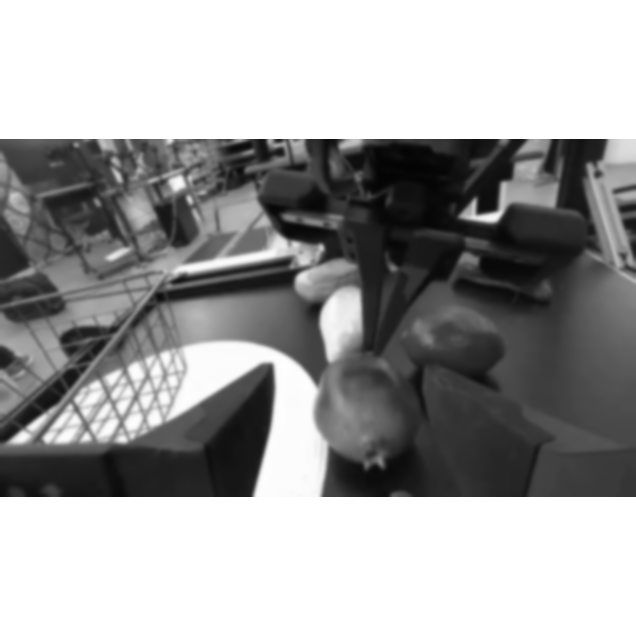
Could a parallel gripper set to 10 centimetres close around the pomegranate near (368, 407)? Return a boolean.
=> True
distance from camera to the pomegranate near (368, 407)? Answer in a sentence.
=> The distance from the camera to the pomegranate near (368, 407) is 19.8 centimetres.
